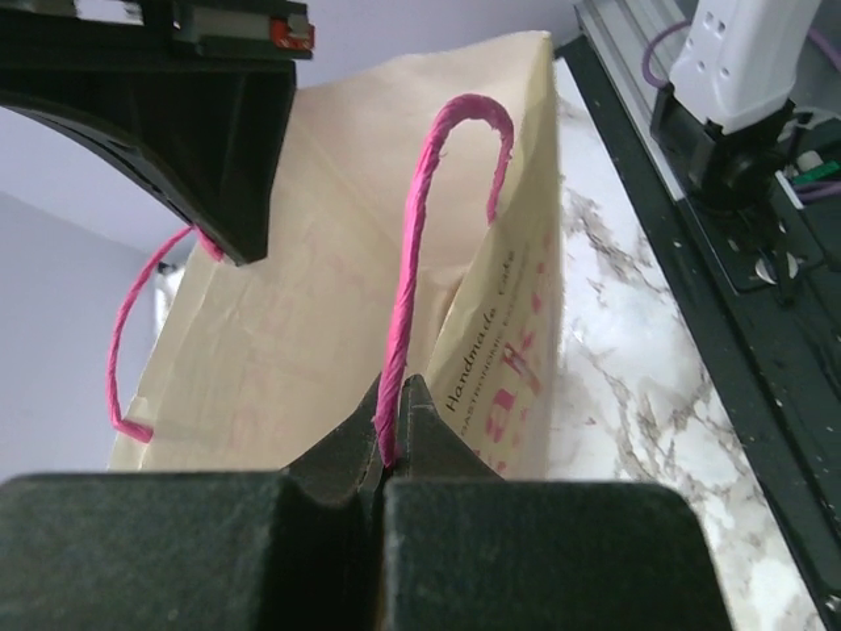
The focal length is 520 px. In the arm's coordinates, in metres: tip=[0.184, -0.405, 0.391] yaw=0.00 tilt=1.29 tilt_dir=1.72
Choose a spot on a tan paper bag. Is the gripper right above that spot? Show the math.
Tan paper bag: at (267, 354)
Where the gripper would land: (611, 479)
Offset right in the image ~ -0.098 m
Offset up in the image ~ 0.038 m
Image right, in the arm's axes = (cos(yaw), sin(yaw)) = (cos(0.00), sin(0.00)) = (1.000, 0.000)
Image up, in the arm's axes = (-sin(yaw), cos(yaw)) = (0.000, 1.000)
Move = offset right * image right + offset up * image up = -0.098 * (1.000, 0.000) + 0.038 * (0.000, 1.000) = (-0.098, 0.038) m
Goal = tip + move = (0.184, -0.405) + (-0.098, 0.038) = (0.086, -0.367) m
Length of the move = sqrt((-0.098)**2 + 0.038**2) = 0.105 m
Lined up (within 0.02 m)? 0.105 >= 0.02, so no
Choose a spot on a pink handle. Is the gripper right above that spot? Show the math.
Pink handle: at (129, 427)
Where the gripper would land: (611, 479)
Offset right in the image ~ -0.115 m
Offset up in the image ~ -0.003 m
Image right, in the arm's axes = (cos(yaw), sin(yaw)) = (cos(0.00), sin(0.00)) = (1.000, 0.000)
Image up, in the arm's axes = (-sin(yaw), cos(yaw)) = (0.000, 1.000)
Move = offset right * image right + offset up * image up = -0.115 * (1.000, 0.000) + (-0.003) * (0.000, 1.000) = (-0.115, -0.003) m
Goal = tip + move = (0.184, -0.405) + (-0.115, -0.003) = (0.069, -0.408) m
Length of the move = sqrt((-0.115)**2 + (-0.003)**2) = 0.115 m
Lined up (within 0.02 m)? 0.115 >= 0.02, so no
